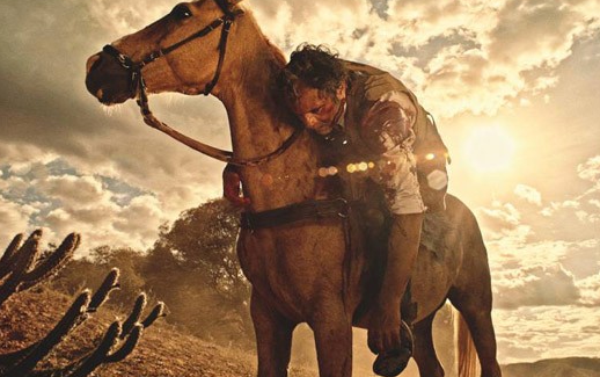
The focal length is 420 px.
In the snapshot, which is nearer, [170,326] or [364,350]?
[170,326]

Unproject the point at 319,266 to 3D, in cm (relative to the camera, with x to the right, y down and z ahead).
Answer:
(12, 48, 263)

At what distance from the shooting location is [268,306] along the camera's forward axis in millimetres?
3001

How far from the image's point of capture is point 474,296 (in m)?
5.16

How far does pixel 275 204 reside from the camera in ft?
9.20

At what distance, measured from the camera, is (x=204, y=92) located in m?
3.00

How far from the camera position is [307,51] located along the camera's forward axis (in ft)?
9.54

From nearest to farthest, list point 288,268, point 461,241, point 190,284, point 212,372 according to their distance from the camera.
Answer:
1. point 288,268
2. point 461,241
3. point 212,372
4. point 190,284

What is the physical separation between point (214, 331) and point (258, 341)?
31.8 meters

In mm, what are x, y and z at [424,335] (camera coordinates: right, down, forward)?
(1578, 1868, 5482)

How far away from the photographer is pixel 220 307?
34235 mm

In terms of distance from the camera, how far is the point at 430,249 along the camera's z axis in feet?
12.5

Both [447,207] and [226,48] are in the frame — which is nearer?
[226,48]

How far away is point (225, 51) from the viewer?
9.74 feet

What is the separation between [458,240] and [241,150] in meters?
2.87

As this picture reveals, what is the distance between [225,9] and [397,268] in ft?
7.17

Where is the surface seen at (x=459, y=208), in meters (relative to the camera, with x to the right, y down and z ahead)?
(1.91, 0.23, 5.19)

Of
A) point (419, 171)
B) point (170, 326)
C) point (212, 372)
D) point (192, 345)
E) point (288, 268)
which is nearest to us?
point (288, 268)

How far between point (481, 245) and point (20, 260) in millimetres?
4953

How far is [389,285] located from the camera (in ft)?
9.14

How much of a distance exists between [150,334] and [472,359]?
22.6 feet

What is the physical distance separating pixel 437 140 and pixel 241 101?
1.70 m
